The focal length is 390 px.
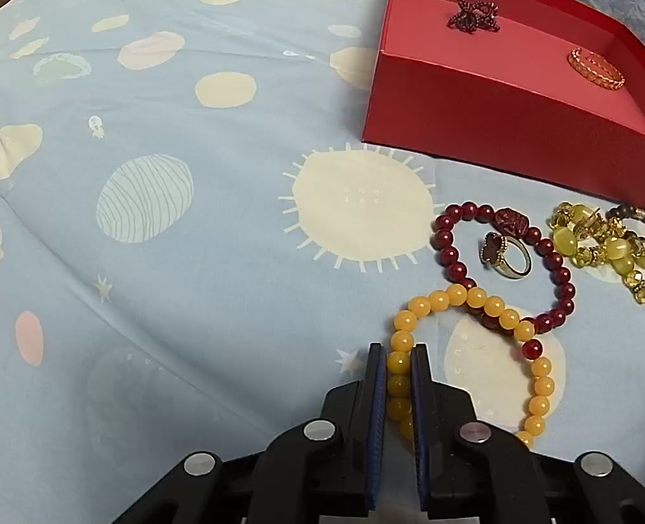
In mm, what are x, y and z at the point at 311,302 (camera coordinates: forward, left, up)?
(135, 4, -14)

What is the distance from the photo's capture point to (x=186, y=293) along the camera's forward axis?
0.438ft

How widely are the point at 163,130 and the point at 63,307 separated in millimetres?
97

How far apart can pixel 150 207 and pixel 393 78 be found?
0.112m

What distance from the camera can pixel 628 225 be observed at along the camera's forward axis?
16.9 centimetres

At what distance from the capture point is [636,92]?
9.55 inches

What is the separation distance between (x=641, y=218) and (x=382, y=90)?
165 millimetres

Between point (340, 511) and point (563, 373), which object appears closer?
point (340, 511)

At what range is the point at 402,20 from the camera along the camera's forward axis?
257 millimetres

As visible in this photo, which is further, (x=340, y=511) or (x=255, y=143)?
(x=255, y=143)

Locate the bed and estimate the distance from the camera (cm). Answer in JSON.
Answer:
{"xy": [142, 235], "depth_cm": 14.4}

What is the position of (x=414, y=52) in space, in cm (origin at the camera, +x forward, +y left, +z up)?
(22.8, -5.6, 13.9)

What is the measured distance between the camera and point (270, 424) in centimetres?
11.3

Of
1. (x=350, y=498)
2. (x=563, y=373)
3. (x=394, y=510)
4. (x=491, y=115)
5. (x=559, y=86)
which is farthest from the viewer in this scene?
(x=559, y=86)

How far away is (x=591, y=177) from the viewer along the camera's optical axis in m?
0.164

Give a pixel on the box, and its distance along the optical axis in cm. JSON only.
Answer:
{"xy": [524, 140], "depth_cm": 15.6}

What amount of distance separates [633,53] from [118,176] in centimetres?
41.7

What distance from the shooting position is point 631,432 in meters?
0.109

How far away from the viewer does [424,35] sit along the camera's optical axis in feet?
0.804
